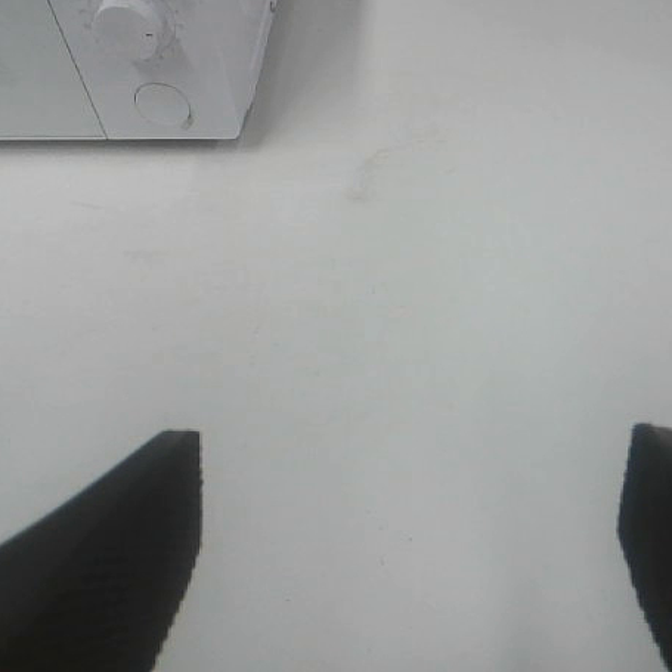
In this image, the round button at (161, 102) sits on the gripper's left.
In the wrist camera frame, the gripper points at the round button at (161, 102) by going up.
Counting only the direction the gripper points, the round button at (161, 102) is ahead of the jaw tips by 37.8 centimetres.
